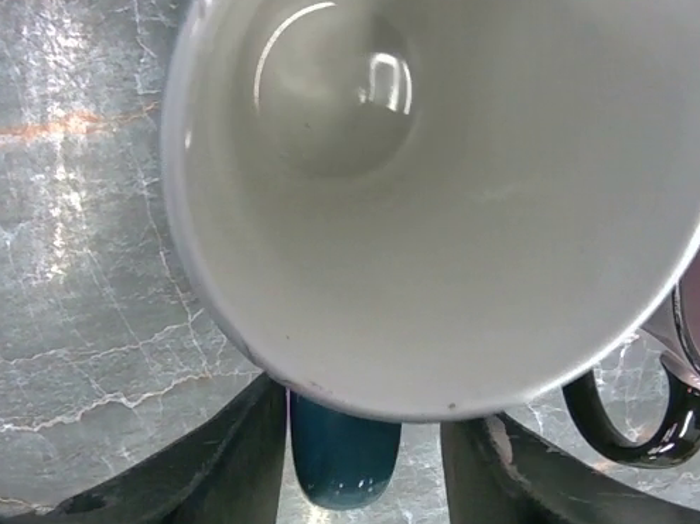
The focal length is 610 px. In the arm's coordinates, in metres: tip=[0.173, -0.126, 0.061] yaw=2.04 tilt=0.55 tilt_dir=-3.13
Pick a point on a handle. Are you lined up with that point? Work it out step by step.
Handle: pixel (669, 448)
Going straight down, the gripper lands at: (360, 384)
Error right in the picture ≈ 0.075 m
Error up in the picture ≈ -0.019 m
Picture right, in the arm's axes = (cos(yaw), sin(yaw)) = (cos(2.04), sin(2.04)) = (-0.452, 0.892)
Picture up, in the arm's axes = (-sin(yaw), cos(yaw)) = (-0.892, -0.452)
Move = error right × picture right + error up × picture up = 0.075 × (-0.452, 0.892) + (-0.019) × (-0.892, -0.452) = (-0.017, 0.075) m
New position = tip + move = (0.173, -0.126) + (-0.017, 0.075) = (0.156, -0.051) m
Distance to move = √((-0.017)² + 0.075²) = 0.077 m
Lined up (within 0.02 m)? 0.077 ≥ 0.02, so no
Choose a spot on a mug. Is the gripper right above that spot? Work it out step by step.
Mug: pixel (448, 130)
Going straight down, the gripper lands at: (360, 384)
Error right in the picture ≈ 0.022 m
Error up in the picture ≈ 0.058 m
Picture right, in the arm's axes = (cos(yaw), sin(yaw)) = (cos(2.04), sin(2.04)) = (-0.452, 0.892)
Picture up, in the arm's axes = (-sin(yaw), cos(yaw)) = (-0.892, -0.452)
Move = error right × picture right + error up × picture up = 0.022 × (-0.452, 0.892) + 0.058 × (-0.892, -0.452) = (-0.062, -0.007) m
New position = tip + move = (0.173, -0.126) + (-0.062, -0.007) = (0.111, -0.133) m
Distance to move = √((-0.062)² + (-0.007)²) = 0.062 m
Lined up (within 0.02 m)? 0.062 ≥ 0.02, so no
